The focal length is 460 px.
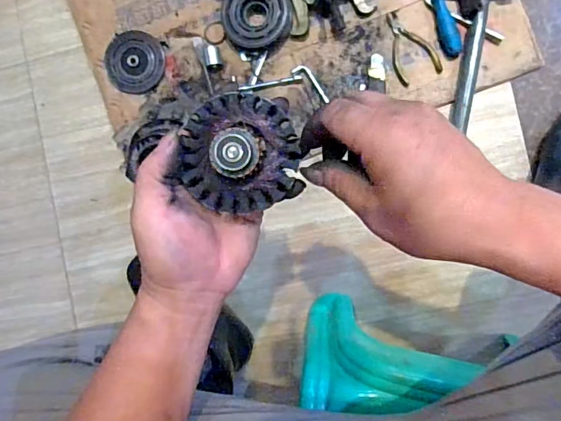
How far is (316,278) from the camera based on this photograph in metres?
0.783

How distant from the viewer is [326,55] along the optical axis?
74.0 cm

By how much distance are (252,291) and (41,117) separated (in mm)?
492

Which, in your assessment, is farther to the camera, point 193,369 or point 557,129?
point 557,129

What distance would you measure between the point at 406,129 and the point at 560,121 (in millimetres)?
578

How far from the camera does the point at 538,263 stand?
225 millimetres

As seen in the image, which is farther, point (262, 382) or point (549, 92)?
point (262, 382)

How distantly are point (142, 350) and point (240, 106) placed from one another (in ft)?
0.550

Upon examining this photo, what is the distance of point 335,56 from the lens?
73.9 centimetres

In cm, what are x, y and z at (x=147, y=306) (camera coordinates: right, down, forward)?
(-8.3, 5.9, 30.7)

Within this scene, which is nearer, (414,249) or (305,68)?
(414,249)

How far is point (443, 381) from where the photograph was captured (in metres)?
0.555

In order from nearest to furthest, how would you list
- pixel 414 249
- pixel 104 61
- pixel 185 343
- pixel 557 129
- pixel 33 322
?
pixel 414 249 < pixel 185 343 < pixel 557 129 < pixel 104 61 < pixel 33 322

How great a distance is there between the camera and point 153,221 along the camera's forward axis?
11.44 inches

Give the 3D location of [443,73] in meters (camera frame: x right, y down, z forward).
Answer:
(0.261, -0.219, 0.706)

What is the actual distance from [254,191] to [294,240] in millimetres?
477

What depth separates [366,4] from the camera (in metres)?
0.708

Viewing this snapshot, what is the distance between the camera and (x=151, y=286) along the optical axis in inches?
11.92

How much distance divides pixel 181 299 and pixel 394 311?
54.3cm

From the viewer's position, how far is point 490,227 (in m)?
0.230

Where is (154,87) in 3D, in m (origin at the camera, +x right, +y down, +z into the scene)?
(-0.217, -0.216, 0.802)

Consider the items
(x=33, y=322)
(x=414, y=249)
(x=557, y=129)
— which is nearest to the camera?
(x=414, y=249)

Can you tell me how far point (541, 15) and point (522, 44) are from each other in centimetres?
6.2
